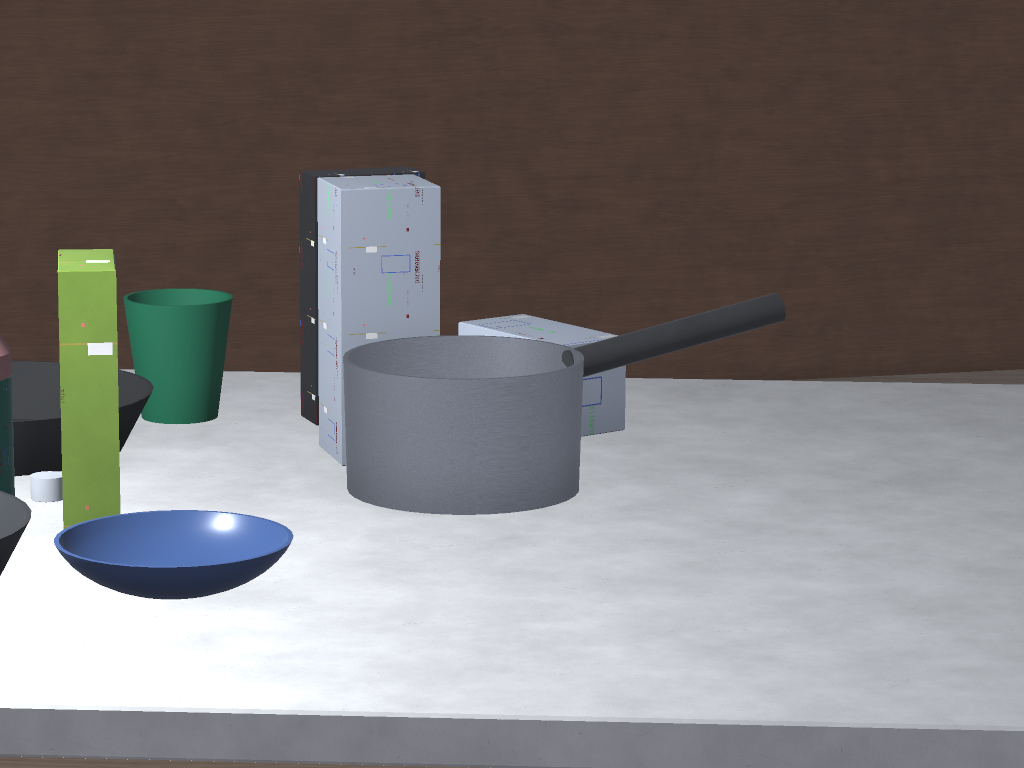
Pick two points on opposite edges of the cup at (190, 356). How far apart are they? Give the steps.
Real size ≈ 7.1 cm
Edge pixels: (132, 356), (224, 356)
Apparent size = 224 - 132 = 92 px
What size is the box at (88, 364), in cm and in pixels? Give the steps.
Real size ≈ 18.1 cm
Edge pixels: (86, 249), (91, 519)
Apparent size = sqrt((91 - 86)^2 + (519 - 249)^2) = 270 px
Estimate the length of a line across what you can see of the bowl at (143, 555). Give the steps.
Real size ≈ 13.4 cm
Edge pixels: (61, 555), (282, 555)
Apparent size = 282 - 61 = 221 px
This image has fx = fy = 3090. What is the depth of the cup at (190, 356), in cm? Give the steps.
Distance from the camera = focal length * real size / apparent size = 3090 * 7.1 / 92 = 238.5 cm
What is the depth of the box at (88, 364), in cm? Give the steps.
Distance from the camera = focal length * real size / apparent size = 3090 * 18.1 / 270 = 207.1 cm
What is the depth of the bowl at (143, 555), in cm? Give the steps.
Distance from the camera = focal length * real size / apparent size = 3090 * 13.4 / 221 = 187.4 cm
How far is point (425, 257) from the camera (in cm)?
225.2
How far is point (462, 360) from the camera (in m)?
2.261
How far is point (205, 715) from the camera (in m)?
1.671
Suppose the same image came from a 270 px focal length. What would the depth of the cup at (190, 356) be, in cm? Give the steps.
Distance from the camera = focal length * real size / apparent size = 270 * 7.1 / 92 = 20.8 cm
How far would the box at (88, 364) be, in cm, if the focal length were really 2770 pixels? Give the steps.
Distance from the camera = focal length * real size / apparent size = 2770 * 18.1 / 270 = 185.7 cm
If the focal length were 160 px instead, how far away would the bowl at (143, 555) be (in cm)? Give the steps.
Distance from the camera = focal length * real size / apparent size = 160 * 13.4 / 221 = 9.7 cm
